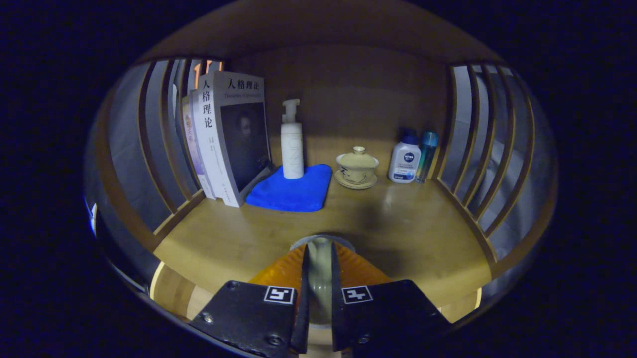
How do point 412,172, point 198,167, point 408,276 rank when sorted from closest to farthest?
point 408,276 → point 198,167 → point 412,172

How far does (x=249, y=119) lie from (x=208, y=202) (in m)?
0.20

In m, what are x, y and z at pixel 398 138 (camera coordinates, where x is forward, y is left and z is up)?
(0.312, -0.166, 0.107)

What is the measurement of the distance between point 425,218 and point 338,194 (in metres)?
0.17

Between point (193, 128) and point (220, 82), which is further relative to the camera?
point (193, 128)

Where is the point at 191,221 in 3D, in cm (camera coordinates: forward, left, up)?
(20.5, 23.6, -8.3)

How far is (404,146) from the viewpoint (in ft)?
0.94

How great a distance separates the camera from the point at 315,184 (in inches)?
11.24

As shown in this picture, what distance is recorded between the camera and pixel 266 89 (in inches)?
10.89

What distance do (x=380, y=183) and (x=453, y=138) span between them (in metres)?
0.21

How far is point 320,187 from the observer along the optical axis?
28.1 centimetres

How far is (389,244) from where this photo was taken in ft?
0.60

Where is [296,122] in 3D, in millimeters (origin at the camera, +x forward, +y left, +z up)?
(291, 51, 132)

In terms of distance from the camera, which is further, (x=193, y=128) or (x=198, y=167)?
(x=198, y=167)

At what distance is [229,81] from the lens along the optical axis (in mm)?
165

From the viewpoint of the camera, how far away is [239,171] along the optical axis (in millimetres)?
249

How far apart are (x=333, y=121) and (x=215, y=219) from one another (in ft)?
1.03

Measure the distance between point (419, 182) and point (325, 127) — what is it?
261 mm

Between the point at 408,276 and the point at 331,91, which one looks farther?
the point at 331,91

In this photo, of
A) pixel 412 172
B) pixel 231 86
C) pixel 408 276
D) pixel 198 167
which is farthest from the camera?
pixel 412 172

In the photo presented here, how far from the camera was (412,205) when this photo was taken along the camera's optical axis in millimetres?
259

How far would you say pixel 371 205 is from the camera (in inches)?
10.53

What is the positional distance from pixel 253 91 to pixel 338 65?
0.18m
